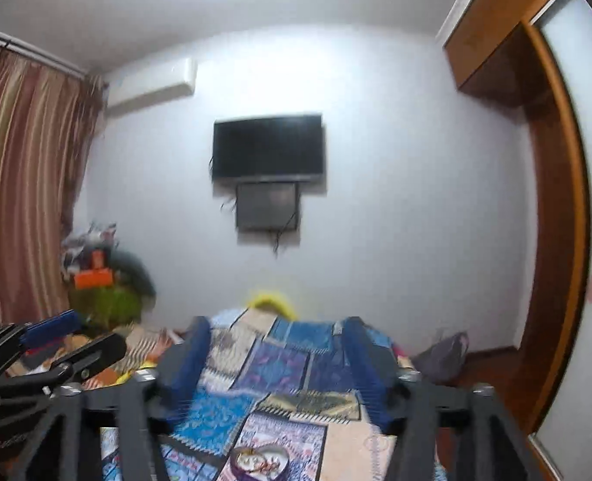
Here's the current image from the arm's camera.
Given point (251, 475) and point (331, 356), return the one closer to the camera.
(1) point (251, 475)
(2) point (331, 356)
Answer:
1
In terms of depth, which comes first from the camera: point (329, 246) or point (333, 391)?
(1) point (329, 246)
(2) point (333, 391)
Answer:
2
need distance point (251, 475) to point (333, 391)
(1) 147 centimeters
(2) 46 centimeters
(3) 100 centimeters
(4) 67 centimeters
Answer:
2
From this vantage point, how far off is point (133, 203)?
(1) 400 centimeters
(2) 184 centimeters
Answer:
2
